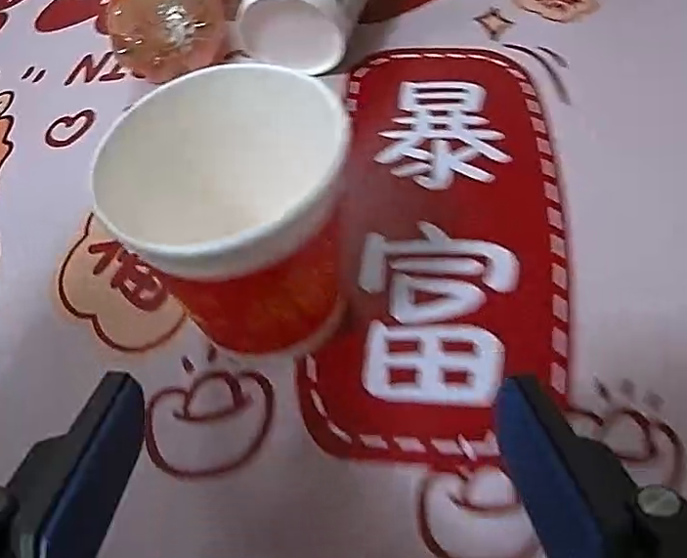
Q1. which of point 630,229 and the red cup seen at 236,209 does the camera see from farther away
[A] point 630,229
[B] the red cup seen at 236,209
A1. [A] point 630,229

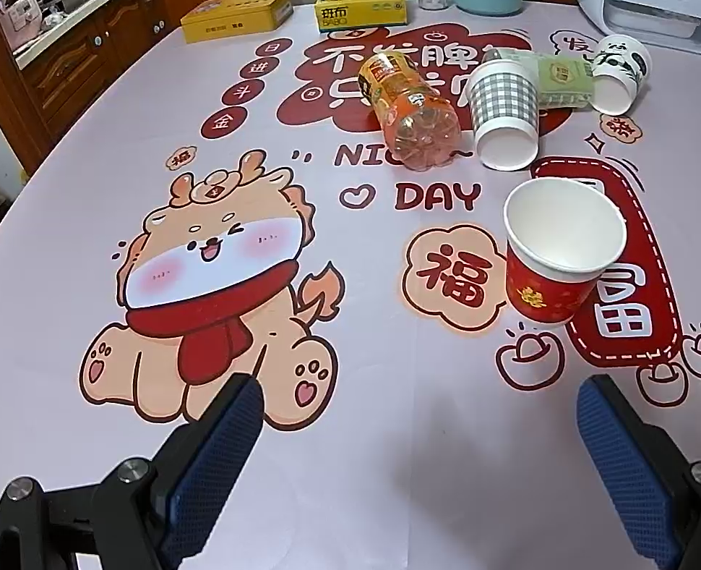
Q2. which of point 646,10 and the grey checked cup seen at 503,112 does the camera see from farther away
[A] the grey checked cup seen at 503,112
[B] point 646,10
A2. [B] point 646,10

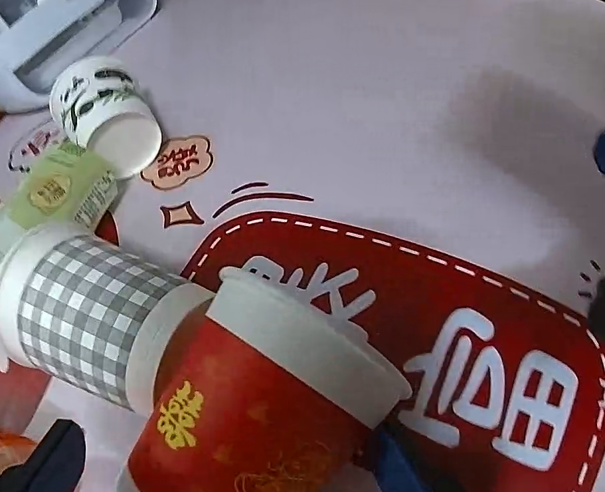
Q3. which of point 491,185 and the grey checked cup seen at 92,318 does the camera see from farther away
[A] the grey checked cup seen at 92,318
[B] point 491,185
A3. [B] point 491,185

